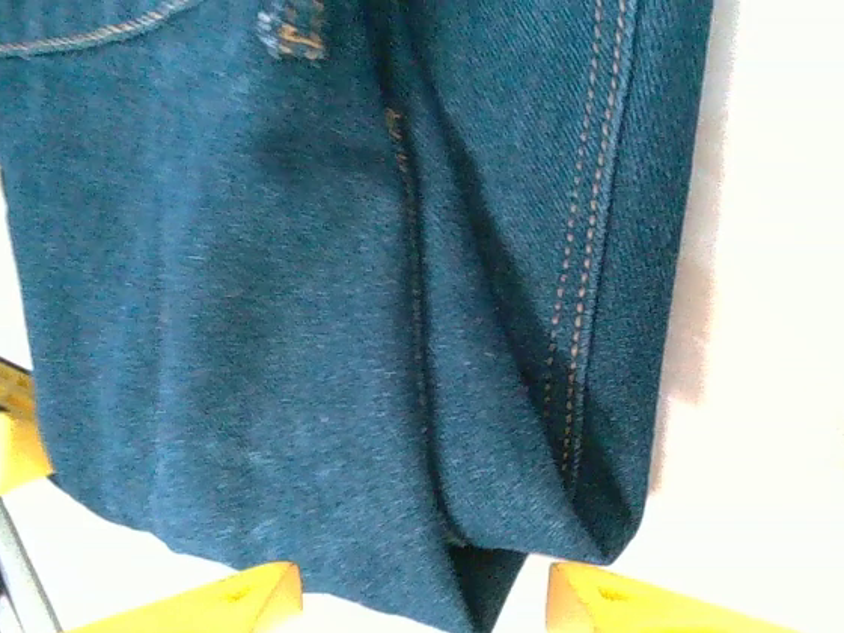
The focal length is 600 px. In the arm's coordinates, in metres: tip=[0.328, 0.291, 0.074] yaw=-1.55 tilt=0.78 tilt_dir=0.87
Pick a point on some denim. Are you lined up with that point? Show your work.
Denim: at (348, 247)
Where the gripper would land if lowered vertically: (530, 541)
Error right in the image ≈ -0.041 m
Error up in the image ≈ 0.065 m
Image right, in the arm's axes = (cos(yaw), sin(yaw)) = (cos(-1.55), sin(-1.55)) = (0.021, -1.000)
Image up, in the arm's axes = (-sin(yaw), cos(yaw)) = (1.000, 0.021)
Move = error right × image right + error up × image up = -0.041 × (0.021, -1.000) + 0.065 × (1.000, 0.021) = (0.064, 0.042) m
Goal = tip + move = (0.328, 0.291) + (0.064, 0.042) = (0.392, 0.333) m
Length of the move = √(0.064² + 0.042²) = 0.077 m
Lined up (within 0.02 m)? 0.077 ≥ 0.02, so no
